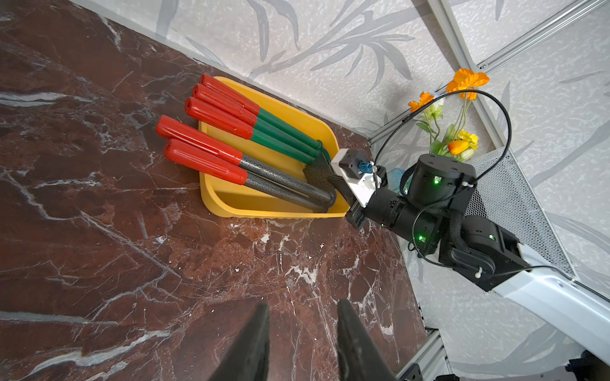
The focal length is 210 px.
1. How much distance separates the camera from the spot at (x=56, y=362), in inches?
8.4 in.
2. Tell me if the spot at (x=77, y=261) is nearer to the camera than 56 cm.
Yep.
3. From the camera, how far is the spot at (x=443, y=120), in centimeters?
74.2 cm.
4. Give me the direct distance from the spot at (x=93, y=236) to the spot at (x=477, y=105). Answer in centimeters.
97.9 cm.
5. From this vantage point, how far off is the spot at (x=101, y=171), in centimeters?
28.8 cm.
